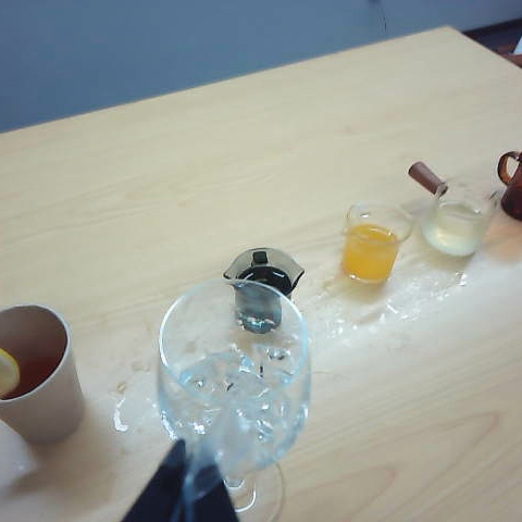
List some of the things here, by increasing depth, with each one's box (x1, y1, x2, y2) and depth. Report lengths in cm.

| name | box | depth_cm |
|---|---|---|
| orange juice glass cup | [341, 203, 413, 283] | 48.7 |
| small glass pitcher | [409, 162, 500, 257] | 49.4 |

